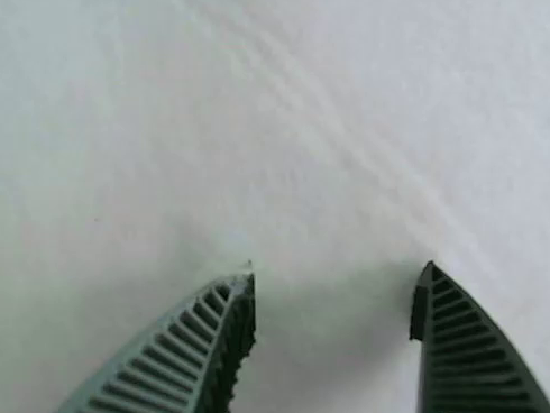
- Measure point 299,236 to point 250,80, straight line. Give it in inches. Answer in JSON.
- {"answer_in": 1.8}
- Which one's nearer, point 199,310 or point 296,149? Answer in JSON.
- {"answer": "point 199,310"}
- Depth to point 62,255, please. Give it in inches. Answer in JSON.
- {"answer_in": 5.8}
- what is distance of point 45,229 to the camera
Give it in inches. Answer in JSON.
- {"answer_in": 5.9}
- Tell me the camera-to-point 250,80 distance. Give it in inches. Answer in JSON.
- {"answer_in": 5.6}
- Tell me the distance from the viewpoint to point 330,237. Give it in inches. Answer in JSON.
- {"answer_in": 5.5}
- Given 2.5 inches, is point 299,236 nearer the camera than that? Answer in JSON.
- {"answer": false}
